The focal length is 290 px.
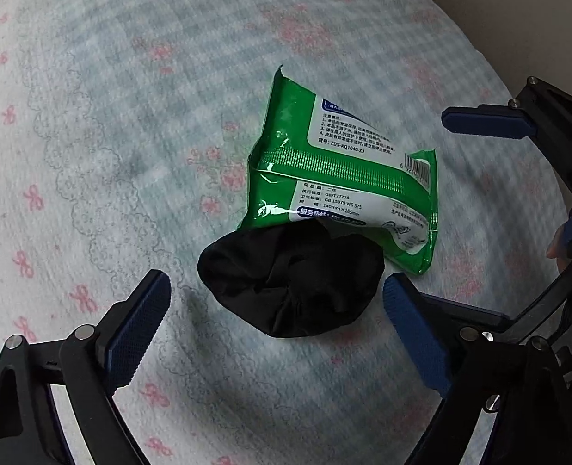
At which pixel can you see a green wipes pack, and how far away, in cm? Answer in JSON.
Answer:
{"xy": [342, 172], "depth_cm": 11.4}

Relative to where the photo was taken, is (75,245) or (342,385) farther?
(342,385)

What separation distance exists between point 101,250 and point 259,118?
109 millimetres

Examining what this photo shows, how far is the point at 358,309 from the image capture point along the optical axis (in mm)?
118

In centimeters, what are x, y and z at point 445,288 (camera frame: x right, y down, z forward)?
(10.7, 4.0, 16.9)

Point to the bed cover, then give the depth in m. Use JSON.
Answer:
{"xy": [70, 144], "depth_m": 0.115}

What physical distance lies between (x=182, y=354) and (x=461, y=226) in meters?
0.195

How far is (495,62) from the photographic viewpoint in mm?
315

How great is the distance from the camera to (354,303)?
0.116m

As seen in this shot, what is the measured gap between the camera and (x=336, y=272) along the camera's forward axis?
0.359 ft

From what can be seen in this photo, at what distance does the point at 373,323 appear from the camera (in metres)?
0.154

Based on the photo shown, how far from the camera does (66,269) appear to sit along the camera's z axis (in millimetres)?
112

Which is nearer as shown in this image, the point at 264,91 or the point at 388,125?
the point at 264,91

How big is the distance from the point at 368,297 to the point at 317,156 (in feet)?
0.211

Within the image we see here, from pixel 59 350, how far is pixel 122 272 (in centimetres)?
6.8

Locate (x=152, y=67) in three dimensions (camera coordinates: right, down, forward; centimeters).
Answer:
(-7.7, -9.3, 13.1)

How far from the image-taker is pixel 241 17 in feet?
0.490

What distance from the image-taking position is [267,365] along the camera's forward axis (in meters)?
0.136

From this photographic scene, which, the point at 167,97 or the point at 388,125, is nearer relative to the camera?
the point at 167,97
